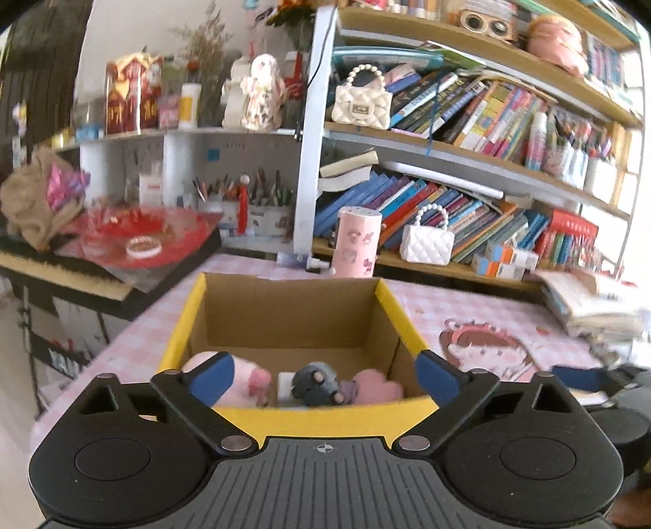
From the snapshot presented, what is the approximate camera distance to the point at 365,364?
16.81 inches

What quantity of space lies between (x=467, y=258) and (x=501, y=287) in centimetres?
12.3

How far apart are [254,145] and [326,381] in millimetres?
842

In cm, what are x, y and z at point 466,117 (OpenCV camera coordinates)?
(34.1, -40.0, 60.9)

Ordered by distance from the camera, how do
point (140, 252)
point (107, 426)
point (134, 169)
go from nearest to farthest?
1. point (107, 426)
2. point (140, 252)
3. point (134, 169)

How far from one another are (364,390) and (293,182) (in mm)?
714

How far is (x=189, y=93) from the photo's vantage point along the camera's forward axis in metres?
0.63

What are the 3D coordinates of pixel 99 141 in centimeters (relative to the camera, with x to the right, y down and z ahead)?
(-80.4, -49.3, 76.7)

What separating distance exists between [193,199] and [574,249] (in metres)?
1.14

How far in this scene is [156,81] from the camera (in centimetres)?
63.2

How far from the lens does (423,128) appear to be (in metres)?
0.63

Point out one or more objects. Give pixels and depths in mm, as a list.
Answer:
- desk (467,313): 598 mm
- tape roll (143,246): 564 mm
- white card (287,383): 328 mm

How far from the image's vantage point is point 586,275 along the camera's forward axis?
561 millimetres

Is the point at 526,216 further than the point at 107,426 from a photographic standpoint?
Yes

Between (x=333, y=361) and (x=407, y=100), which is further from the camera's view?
(x=407, y=100)

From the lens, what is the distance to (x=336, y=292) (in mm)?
404

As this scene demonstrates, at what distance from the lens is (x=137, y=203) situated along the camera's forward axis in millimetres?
802

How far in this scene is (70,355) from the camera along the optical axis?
2.539 feet
